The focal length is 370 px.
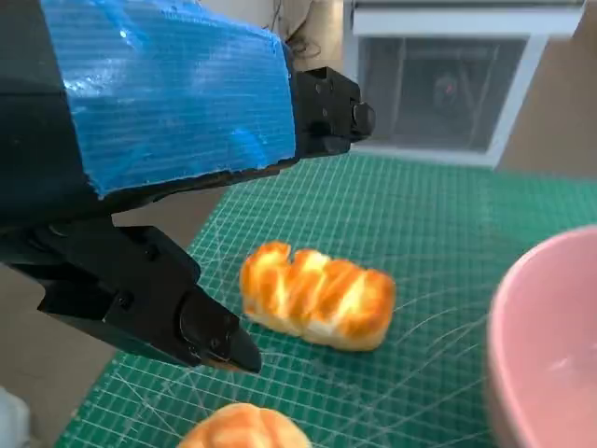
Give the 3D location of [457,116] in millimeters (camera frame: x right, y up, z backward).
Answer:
(557, 383, -1266)

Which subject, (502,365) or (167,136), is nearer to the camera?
(167,136)

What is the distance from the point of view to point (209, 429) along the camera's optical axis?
0.607ft

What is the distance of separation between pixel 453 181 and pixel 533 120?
155.6cm

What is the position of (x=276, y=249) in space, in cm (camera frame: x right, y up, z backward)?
(-1.6, -1.8, -28.0)

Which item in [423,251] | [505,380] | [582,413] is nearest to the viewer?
[505,380]

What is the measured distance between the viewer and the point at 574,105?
1.651 meters

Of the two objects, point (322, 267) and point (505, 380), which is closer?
point (505, 380)

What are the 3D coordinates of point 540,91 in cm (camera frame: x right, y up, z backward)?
(118.3, 65.3, -176.1)

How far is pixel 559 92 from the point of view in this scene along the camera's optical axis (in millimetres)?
1741

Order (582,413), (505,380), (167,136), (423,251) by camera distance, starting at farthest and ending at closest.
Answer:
(423,251) → (582,413) → (505,380) → (167,136)

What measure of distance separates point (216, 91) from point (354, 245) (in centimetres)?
26.4

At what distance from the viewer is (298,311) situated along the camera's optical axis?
245 mm

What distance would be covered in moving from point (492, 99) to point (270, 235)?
3.799ft

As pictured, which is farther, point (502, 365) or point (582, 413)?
point (582, 413)

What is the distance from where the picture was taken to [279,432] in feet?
0.596

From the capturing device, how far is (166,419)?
229 mm

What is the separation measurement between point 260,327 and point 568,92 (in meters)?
2.101

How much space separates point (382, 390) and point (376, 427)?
2.3 centimetres

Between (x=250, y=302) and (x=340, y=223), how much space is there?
0.122m

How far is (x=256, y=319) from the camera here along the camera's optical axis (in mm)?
266

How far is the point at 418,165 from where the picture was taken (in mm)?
396

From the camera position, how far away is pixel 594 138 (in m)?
1.470
